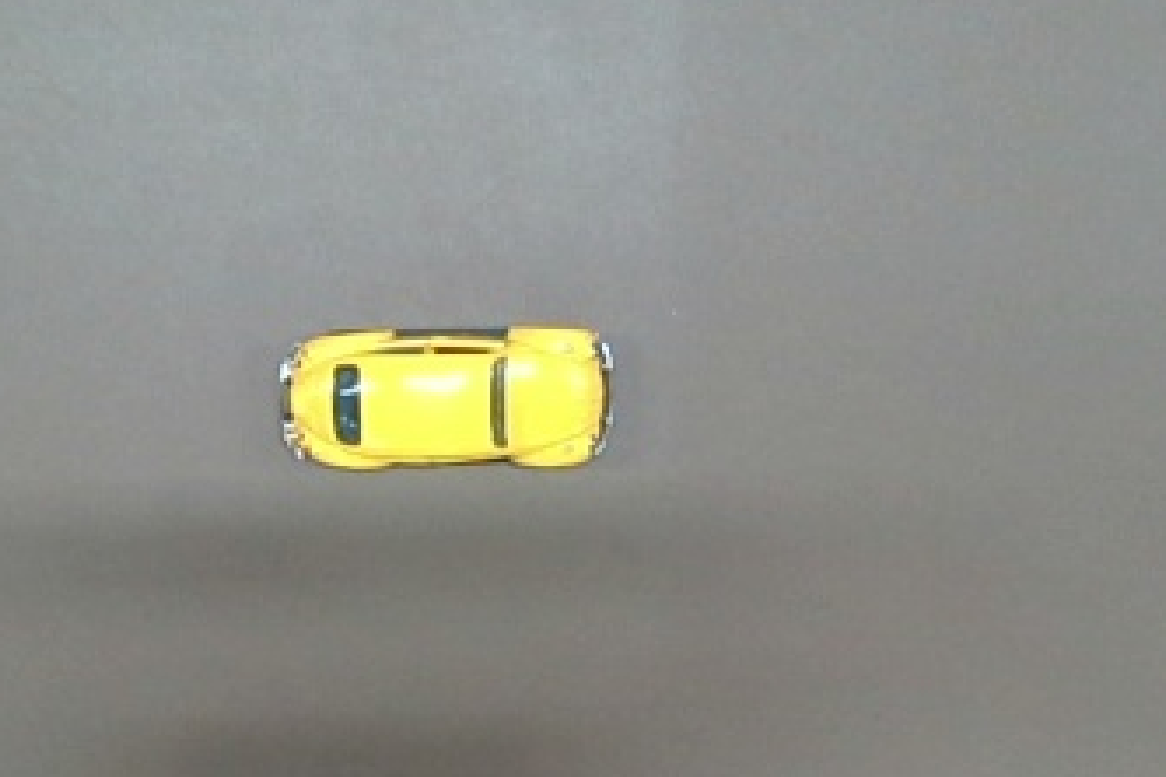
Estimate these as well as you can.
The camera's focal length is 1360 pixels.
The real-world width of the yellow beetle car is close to 4 cm.
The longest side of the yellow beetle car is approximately 11 cm.
